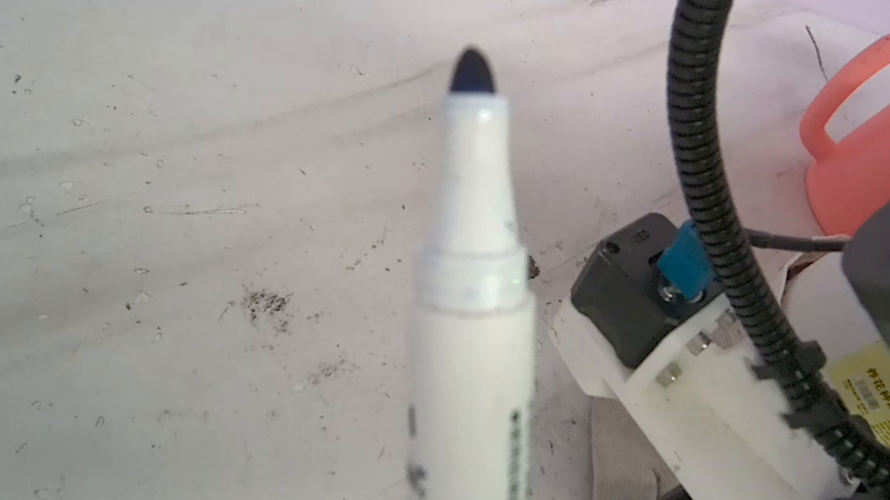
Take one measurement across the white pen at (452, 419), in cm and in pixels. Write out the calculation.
Real size ≈ 1.2 cm
Opposite edges: (409, 418), (528, 422)
Apparent size = √((528 − 409)² + (422 − 418)²) = 119 px
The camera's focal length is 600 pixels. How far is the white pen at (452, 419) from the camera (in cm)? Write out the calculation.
Depth = focal length × real size ÷ apparent size = 600 × 1.2 ÷ 119 = 6.1 cm
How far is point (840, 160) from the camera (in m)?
0.400
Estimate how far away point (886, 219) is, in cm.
11.8
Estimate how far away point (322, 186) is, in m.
0.287
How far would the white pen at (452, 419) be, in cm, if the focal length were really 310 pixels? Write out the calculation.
Depth = focal length × real size ÷ apparent size = 310 × 1.2 ÷ 119 = 3.1 cm
